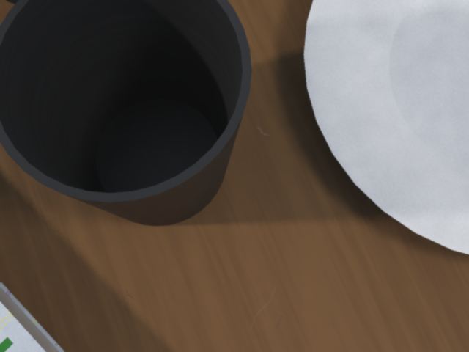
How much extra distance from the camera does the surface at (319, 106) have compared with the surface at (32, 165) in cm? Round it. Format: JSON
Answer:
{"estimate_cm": 8}
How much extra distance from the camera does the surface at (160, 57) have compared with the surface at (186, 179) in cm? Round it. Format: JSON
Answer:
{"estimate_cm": 8}
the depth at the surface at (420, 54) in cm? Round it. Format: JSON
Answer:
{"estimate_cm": 35}
